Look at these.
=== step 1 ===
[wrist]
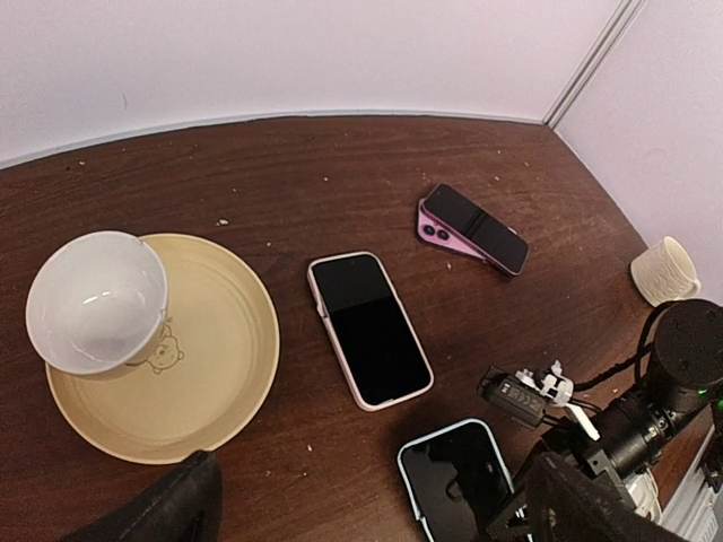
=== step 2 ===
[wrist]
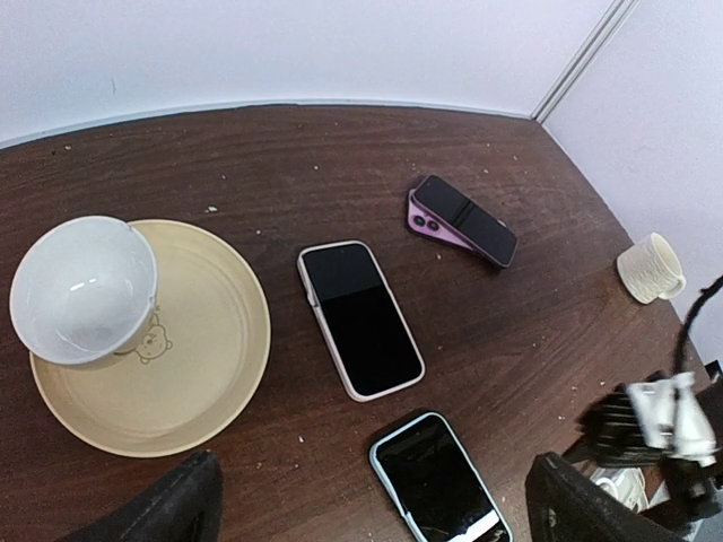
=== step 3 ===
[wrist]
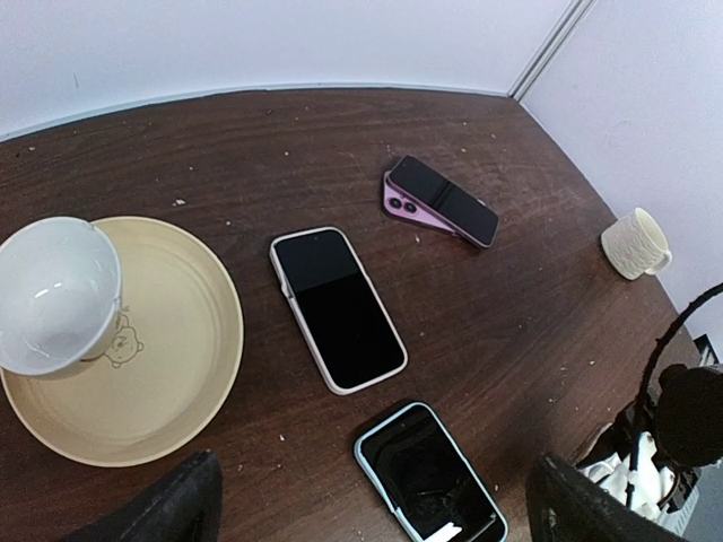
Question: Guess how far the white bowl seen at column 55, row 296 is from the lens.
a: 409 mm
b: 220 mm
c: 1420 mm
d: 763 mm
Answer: b

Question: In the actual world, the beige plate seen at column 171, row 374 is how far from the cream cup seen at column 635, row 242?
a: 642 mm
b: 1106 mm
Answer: a

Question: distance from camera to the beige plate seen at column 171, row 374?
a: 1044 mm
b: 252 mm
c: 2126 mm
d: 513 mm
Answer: b

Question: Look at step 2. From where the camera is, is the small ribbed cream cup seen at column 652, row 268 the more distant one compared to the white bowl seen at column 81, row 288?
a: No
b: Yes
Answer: b

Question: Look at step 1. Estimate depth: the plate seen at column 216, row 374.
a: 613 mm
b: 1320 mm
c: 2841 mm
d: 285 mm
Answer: d

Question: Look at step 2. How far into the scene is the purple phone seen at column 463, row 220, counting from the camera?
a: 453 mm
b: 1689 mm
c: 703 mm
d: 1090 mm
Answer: a

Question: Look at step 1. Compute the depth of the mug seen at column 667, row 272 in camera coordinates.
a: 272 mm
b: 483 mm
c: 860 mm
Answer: b

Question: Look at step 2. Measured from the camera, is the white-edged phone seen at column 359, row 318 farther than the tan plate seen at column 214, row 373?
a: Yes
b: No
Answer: a

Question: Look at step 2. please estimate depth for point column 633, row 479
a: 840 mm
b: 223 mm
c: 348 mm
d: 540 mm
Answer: c

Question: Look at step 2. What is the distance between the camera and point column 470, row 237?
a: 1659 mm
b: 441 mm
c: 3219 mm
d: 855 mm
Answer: b

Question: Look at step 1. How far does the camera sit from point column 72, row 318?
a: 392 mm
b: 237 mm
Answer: b

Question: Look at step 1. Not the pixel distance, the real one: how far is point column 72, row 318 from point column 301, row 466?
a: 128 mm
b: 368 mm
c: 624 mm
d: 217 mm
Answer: d

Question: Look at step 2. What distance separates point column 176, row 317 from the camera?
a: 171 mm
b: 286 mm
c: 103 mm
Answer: b

